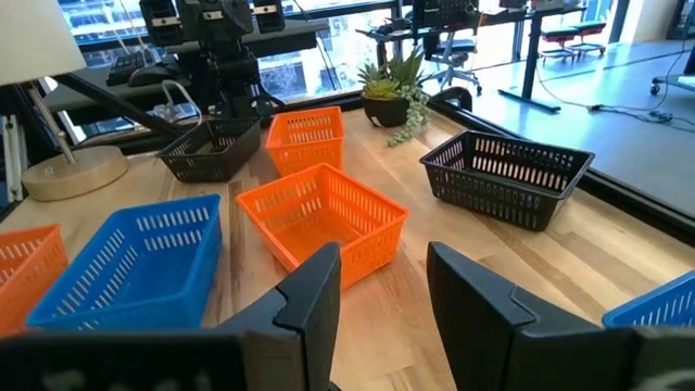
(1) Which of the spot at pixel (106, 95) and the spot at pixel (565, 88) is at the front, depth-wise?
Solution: spot at pixel (106, 95)
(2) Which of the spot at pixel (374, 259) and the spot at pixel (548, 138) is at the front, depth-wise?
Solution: spot at pixel (374, 259)
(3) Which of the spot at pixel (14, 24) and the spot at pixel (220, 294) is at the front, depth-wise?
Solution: spot at pixel (220, 294)
